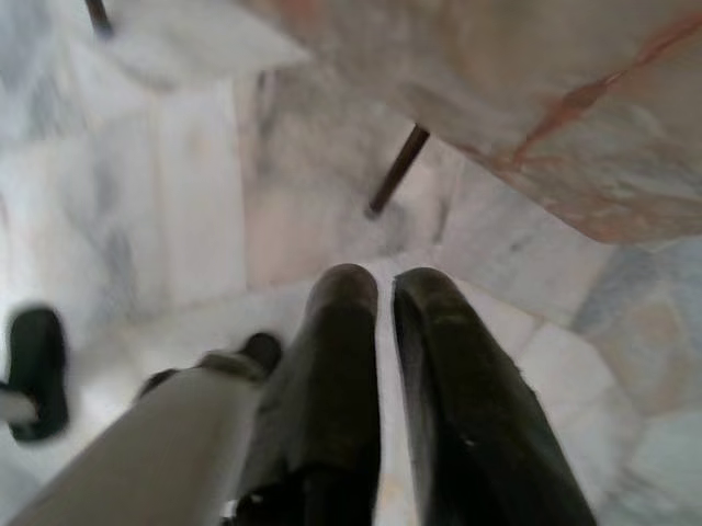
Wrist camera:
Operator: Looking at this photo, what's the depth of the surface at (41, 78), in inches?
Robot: 25.5 inches
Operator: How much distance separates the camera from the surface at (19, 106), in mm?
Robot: 645 millimetres
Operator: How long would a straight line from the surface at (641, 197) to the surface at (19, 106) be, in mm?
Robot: 793 millimetres
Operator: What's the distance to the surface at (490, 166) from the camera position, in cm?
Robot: 43.3 centimetres
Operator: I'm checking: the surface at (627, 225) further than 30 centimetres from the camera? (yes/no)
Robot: yes
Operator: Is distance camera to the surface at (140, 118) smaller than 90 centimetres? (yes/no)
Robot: yes
